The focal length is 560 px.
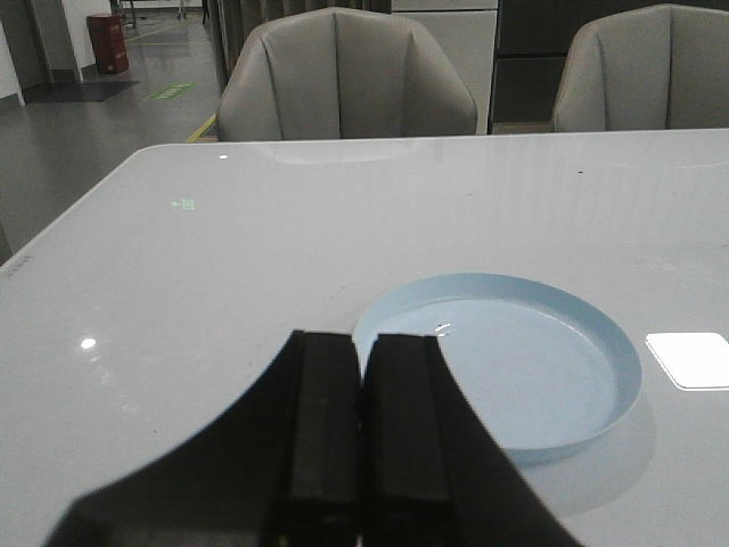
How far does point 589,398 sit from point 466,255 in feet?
0.66

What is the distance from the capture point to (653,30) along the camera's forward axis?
3.394 ft

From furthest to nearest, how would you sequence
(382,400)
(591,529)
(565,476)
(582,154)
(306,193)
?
(582,154) > (306,193) > (565,476) > (591,529) > (382,400)

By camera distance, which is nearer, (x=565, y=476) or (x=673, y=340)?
(x=565, y=476)

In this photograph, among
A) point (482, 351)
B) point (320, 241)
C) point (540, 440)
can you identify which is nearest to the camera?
point (540, 440)

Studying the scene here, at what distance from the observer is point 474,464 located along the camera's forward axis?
0.08 metres

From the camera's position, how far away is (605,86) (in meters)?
1.02

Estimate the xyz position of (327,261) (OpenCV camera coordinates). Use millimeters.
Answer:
(-36, 13, 526)

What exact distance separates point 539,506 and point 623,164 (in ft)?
2.51

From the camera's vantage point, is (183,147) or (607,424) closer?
(607,424)

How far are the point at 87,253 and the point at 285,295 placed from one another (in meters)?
0.22

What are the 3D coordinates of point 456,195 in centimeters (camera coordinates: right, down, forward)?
(10.8, -6.3, 66.6)

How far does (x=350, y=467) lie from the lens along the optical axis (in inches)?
2.98

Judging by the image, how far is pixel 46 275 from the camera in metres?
0.52

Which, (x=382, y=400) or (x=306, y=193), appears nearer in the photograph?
(x=382, y=400)

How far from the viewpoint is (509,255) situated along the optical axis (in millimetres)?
528

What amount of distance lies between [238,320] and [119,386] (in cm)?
9.8

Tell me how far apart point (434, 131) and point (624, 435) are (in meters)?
0.83

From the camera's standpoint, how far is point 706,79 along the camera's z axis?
101.7 centimetres

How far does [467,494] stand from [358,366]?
35 millimetres

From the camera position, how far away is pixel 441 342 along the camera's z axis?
41.0cm

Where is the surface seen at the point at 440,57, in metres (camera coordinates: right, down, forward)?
(0.145, -0.371, 1.091)

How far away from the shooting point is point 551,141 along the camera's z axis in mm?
848
